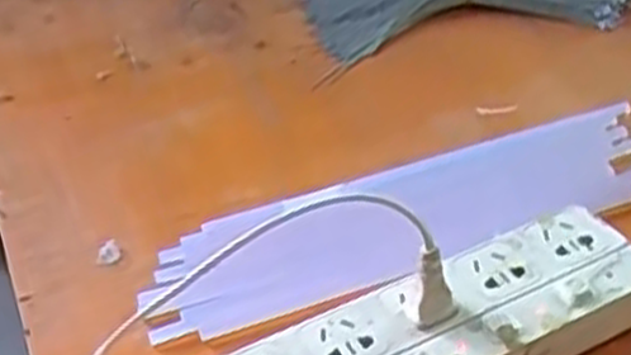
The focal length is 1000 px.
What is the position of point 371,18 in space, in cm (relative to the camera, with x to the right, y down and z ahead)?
(4.4, -12.4, 78.1)

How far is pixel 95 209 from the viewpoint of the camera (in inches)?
23.21

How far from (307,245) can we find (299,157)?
12.2 cm

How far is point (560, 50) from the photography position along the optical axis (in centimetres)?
74.2

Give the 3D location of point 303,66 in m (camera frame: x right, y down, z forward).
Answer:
(-0.009, -0.083, 0.747)

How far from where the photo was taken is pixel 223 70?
74.3cm

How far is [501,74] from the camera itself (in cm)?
72.0

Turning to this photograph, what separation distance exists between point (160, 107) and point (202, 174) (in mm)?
105

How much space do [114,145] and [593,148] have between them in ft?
1.001

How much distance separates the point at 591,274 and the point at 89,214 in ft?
0.936

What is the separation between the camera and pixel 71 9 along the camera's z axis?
81.4 cm

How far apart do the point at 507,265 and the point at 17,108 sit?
0.380 m

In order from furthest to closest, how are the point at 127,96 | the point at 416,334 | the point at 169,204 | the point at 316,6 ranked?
the point at 316,6
the point at 127,96
the point at 169,204
the point at 416,334

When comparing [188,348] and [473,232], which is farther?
[473,232]

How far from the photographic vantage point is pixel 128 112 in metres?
0.683

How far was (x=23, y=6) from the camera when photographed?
0.820 m

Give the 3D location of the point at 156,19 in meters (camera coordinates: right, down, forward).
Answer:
(-0.128, -0.127, 0.805)

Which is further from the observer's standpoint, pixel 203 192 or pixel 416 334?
pixel 203 192

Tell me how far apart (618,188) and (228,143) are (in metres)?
0.245

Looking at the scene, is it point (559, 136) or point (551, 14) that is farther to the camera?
point (551, 14)

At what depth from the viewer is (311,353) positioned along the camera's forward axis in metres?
0.465

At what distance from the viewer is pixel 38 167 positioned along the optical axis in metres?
0.618

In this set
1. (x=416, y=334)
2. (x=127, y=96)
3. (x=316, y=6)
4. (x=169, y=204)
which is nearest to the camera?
(x=416, y=334)
